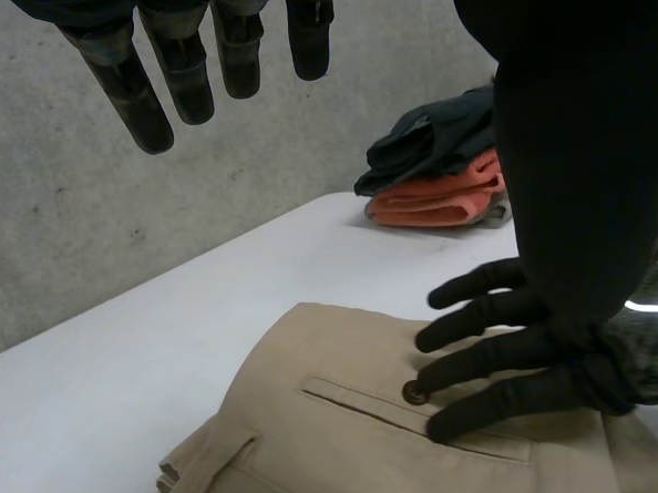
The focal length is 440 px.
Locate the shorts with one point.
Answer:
(336, 448)

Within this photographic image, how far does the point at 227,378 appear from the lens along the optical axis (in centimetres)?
38.3

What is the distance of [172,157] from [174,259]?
0.163 meters

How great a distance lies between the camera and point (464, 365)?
0.238 meters

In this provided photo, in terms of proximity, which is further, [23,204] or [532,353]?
[23,204]

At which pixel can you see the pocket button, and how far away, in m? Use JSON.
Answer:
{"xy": [413, 394], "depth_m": 0.256}

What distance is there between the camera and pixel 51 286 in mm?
572

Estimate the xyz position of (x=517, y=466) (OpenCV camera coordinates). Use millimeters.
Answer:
(93, 109, 212)

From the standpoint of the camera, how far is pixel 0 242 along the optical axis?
1.721ft

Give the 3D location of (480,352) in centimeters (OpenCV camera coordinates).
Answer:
(8.2, 5.8, 23.4)

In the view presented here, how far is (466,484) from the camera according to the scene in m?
0.208

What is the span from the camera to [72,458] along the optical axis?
0.325 meters

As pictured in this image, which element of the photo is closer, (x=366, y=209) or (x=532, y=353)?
(x=532, y=353)

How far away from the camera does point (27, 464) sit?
32.9 cm

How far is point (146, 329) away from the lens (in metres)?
0.509

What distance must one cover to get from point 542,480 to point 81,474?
30.3 centimetres

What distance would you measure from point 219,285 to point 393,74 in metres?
0.790

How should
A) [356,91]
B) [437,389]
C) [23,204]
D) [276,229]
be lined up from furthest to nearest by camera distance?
[356,91] → [276,229] → [23,204] → [437,389]

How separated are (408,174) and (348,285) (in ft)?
0.563
